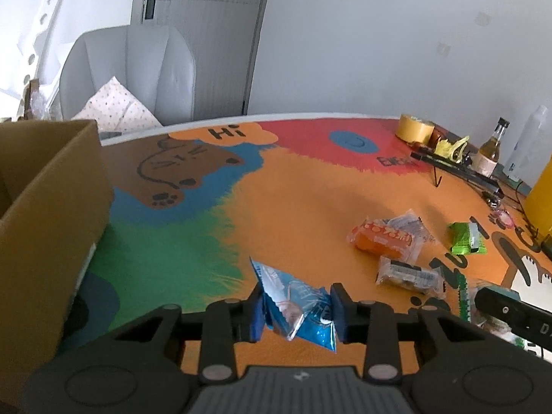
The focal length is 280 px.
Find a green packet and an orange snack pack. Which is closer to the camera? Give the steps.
Green packet: pixel (468, 241), depth ≈ 28.8 cm
Orange snack pack: pixel (380, 239), depth ≈ 25.0 cm
Compare the depths: 25.0 < 28.8
Answer: orange snack pack
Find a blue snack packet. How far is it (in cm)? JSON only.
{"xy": [295, 308], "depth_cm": 12.7}
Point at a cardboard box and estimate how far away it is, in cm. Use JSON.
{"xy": [76, 203], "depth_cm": 14.6}
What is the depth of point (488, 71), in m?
0.661
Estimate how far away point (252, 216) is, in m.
0.274
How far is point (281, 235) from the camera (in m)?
0.263
